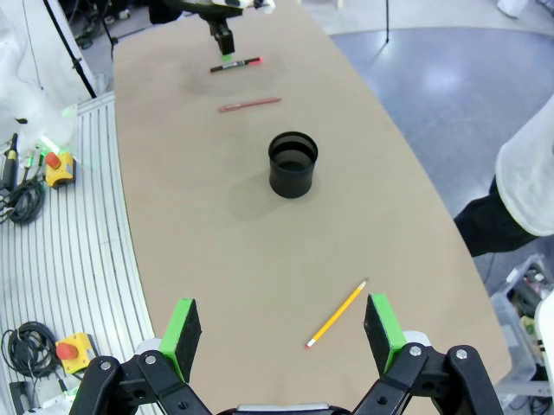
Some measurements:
camera depth of the spot at pixel 335,35: 2189 millimeters
proximity winner the spot at pixel 287,320 vs the spot at pixel 176,172: The spot at pixel 287,320
the spot at pixel 311,35 z-depth: 783 millimeters
sensor-to-spot at pixel 360,198 distance: 589 millimeters
the spot at pixel 505,325 distance from lens: 1269 millimeters
